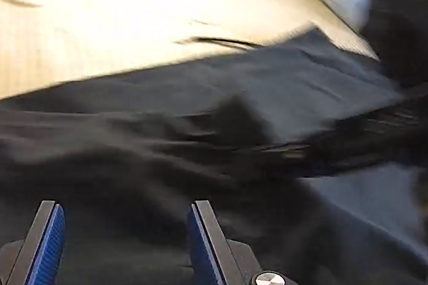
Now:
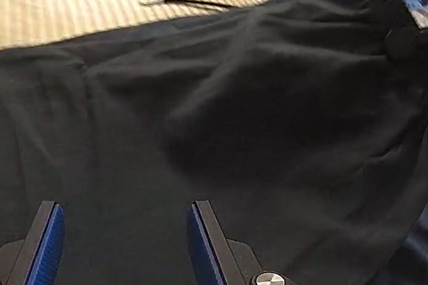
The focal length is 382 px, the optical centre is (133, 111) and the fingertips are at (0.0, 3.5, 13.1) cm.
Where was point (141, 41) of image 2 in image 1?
[174, 76]
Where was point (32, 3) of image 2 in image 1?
[78, 39]
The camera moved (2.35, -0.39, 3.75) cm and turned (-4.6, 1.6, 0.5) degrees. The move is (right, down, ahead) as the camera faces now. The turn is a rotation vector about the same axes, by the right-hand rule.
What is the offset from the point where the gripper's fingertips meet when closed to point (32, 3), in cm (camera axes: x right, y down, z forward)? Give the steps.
Same point in image 1: (78, 39)
Lens distortion: too large to triangulate
Depth by eye ≈ 30.8 cm
Right of the camera ≈ -8.6 cm
Down from the camera ≈ -9.2 cm
From the fingertips = (right, down, depth) - fingertips = (-8.6, -9.2, 30.8) - (0.0, 3.5, 13.1) = (-8.6, -12.7, 17.7) cm
If I closed now, would that point be between the fingertips? no
